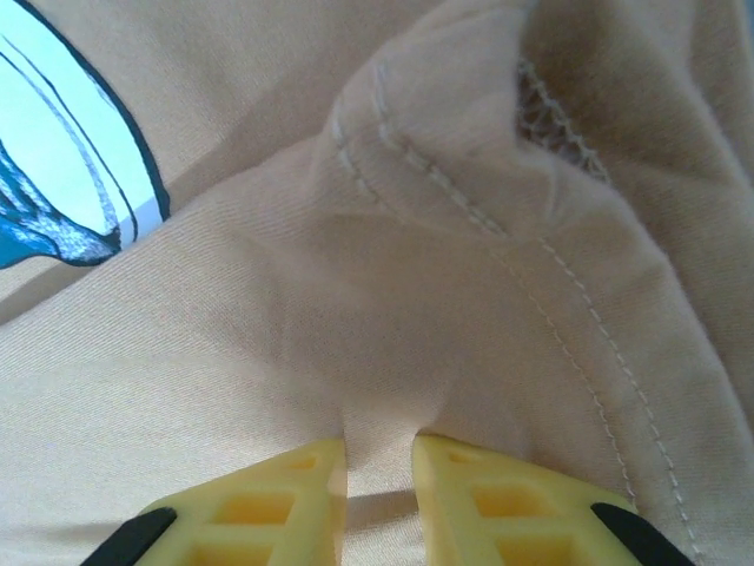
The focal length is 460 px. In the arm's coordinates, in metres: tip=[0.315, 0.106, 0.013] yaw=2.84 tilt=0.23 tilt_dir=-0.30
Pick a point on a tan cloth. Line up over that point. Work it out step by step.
Tan cloth: pixel (501, 254)
Where the gripper would land: (383, 457)
Gap right in the image ≈ 0.019 m
Gap up in the image ≈ 0.044 m
Image right, in the arm's axes = (cos(yaw), sin(yaw)) = (cos(2.84), sin(2.84)) = (-0.955, 0.297)
Image up, in the arm's axes = (-sin(yaw), cos(yaw)) = (-0.297, -0.955)
Move = gap right * image right + gap up * image up = 0.019 * (-0.955, 0.297) + 0.044 * (-0.297, -0.955) = (-0.031, -0.036) m
Target = tip + move = (0.315, 0.106) + (-0.031, -0.036) = (0.284, 0.070) m
Distance to move = sqrt((-0.031)^2 + (-0.036)^2) = 0.048 m
Lined up already (within 0.02 m)? 0.048 >= 0.02, so no
